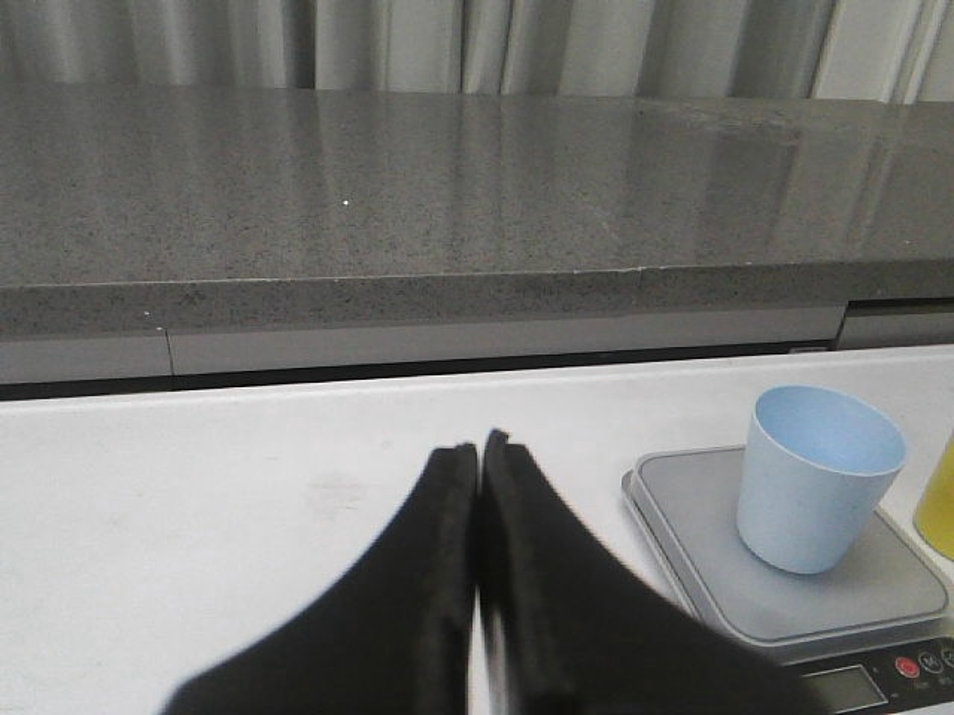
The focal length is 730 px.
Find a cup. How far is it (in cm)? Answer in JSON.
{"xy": [839, 480], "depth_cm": 34.8}
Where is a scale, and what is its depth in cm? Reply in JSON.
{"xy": [862, 629], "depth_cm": 37.3}
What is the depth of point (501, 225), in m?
0.66
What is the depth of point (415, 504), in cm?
9.9
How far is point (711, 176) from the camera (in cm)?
82.5
